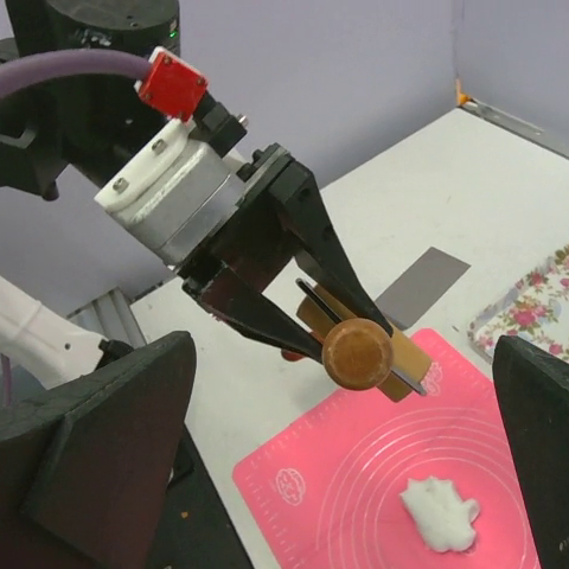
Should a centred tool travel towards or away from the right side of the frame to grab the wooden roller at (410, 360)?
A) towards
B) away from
A)
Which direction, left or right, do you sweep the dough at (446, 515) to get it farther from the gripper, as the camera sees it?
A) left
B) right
B)
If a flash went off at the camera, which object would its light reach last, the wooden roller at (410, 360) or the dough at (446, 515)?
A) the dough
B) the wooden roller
A)
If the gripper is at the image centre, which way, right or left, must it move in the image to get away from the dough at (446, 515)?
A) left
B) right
A)
